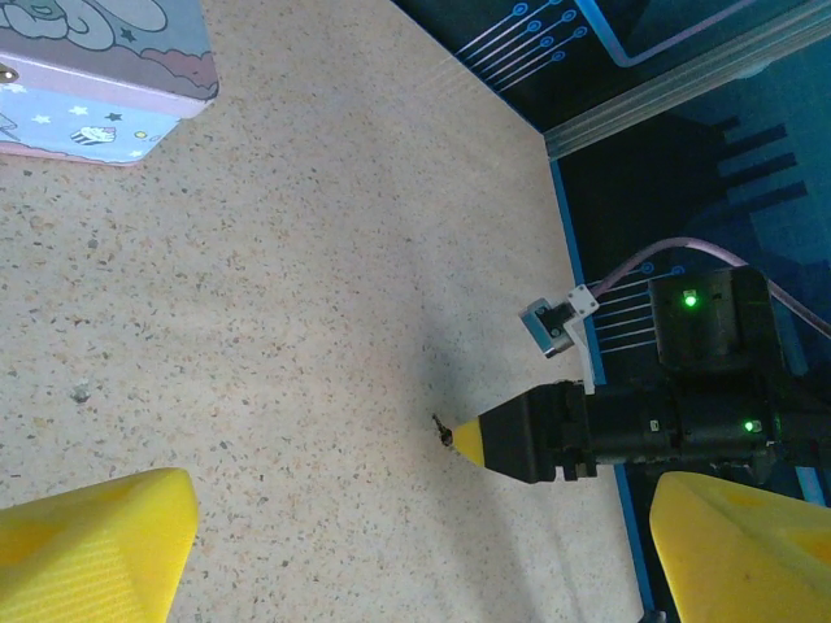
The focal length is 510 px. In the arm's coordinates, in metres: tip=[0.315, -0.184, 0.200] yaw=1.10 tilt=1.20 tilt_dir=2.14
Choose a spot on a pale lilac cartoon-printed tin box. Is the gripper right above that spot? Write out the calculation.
Pale lilac cartoon-printed tin box: pixel (101, 77)
Going straight down, the gripper lands at: (51, 526)
Error right in the picture ≈ -0.052 m, ignoring height (the point only appears right of the landing spot because of the viewpoint)
Error up in the picture ≈ 0.149 m
Picture right, in the arm's axes = (cos(yaw), sin(yaw)) = (cos(1.10), sin(1.10)) = (0.454, 0.891)
Picture up, in the arm's axes = (-sin(yaw), cos(yaw)) = (-0.891, 0.454)
Move = error right * picture right + error up * picture up = -0.052 * (0.454, 0.891) + 0.149 * (-0.891, 0.454) = (-0.156, 0.021) m
New position = tip + move = (0.315, -0.184) + (-0.156, 0.021) = (0.159, -0.163) m
Distance to move = sqrt((-0.156)^2 + 0.021^2) = 0.157 m
Lined up (within 0.02 m)? 0.157 >= 0.02, so no
